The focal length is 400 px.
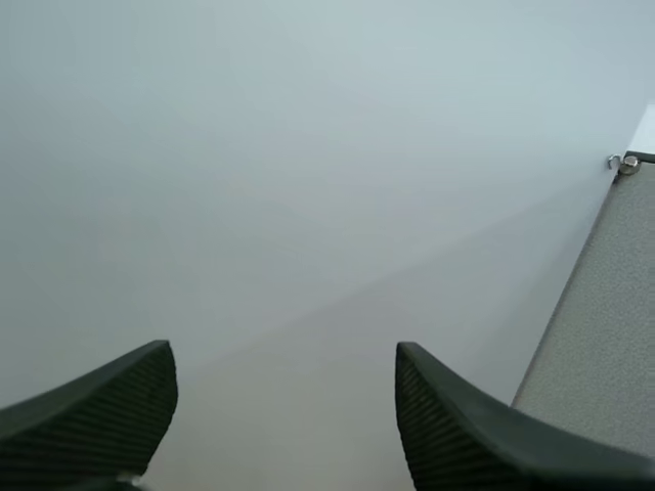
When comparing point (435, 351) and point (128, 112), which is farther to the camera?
point (435, 351)

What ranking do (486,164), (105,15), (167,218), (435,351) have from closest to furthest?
1. (105,15)
2. (167,218)
3. (486,164)
4. (435,351)

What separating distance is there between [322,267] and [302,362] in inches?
4.82

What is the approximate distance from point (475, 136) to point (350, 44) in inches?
5.98

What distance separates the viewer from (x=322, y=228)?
1.309ft

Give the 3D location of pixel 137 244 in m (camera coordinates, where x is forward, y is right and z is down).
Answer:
(0.372, -0.181, -0.004)

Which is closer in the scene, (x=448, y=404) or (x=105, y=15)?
(x=448, y=404)

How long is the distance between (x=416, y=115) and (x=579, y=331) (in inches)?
13.17

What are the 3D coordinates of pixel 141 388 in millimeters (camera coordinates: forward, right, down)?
(97, -46, 34)

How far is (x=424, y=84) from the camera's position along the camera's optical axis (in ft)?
1.194

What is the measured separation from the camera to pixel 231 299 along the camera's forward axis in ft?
1.347

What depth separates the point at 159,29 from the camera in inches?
12.23

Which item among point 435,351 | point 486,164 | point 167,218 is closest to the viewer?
point 167,218

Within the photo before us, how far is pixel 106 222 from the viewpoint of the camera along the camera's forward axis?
0.359m

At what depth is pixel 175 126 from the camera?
338 millimetres

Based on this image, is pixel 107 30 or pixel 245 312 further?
pixel 245 312

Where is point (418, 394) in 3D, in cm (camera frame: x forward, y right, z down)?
(9.4, 2.1, 3.4)

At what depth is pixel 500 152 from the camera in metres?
0.405

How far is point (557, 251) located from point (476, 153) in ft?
0.563

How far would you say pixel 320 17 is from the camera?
1.077ft

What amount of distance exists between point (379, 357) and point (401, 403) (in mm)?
382

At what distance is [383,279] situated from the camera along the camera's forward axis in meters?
0.435

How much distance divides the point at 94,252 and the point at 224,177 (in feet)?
0.462
